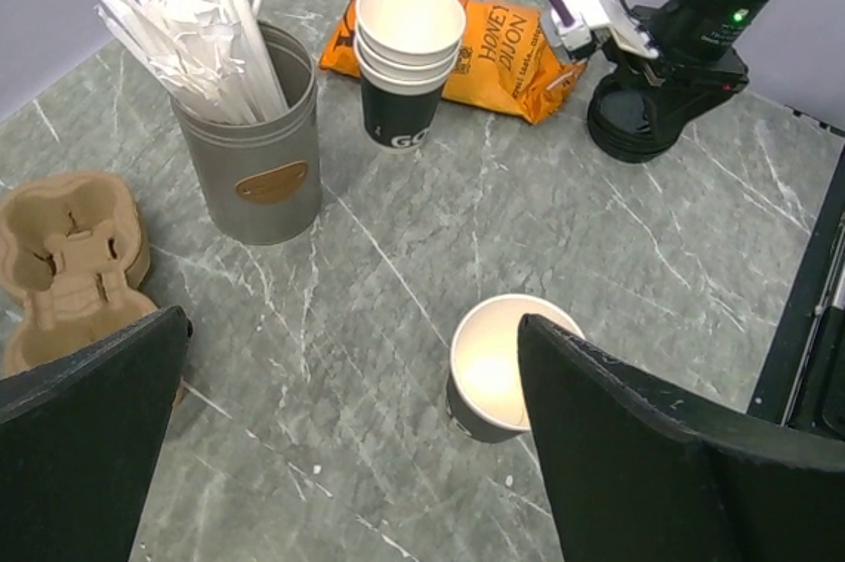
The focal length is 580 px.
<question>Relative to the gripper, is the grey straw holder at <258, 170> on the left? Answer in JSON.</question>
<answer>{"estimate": true}</answer>
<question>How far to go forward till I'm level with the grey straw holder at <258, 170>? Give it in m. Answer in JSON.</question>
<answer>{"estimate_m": 0.234}</answer>
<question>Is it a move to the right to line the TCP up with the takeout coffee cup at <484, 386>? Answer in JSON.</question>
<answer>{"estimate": true}</answer>
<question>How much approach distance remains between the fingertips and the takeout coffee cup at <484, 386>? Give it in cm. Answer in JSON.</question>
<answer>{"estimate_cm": 9.4}</answer>
